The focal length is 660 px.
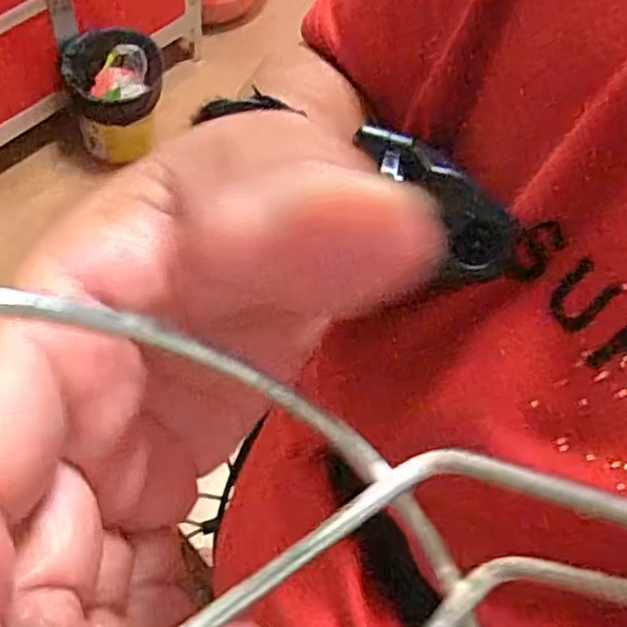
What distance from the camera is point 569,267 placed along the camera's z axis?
189 mm

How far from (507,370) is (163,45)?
1622mm

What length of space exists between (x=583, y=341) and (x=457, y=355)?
33mm

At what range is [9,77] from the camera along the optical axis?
1.302 m

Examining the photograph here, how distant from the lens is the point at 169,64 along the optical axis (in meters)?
1.665

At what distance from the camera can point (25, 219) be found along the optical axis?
155.3 centimetres

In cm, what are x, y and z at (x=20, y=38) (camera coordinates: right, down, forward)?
(-60.4, -55.8, 126.5)

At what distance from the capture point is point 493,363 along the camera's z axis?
19.9 centimetres

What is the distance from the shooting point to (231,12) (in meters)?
1.780

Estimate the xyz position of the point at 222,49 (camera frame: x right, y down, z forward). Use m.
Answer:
(-0.273, -0.710, 1.815)

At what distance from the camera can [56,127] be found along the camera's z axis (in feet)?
4.849

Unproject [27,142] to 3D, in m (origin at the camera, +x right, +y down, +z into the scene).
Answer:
(-0.673, -0.396, 1.441)

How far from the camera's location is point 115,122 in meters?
1.382

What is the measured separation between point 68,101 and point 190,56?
0.401 m

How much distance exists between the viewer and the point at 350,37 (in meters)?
0.282
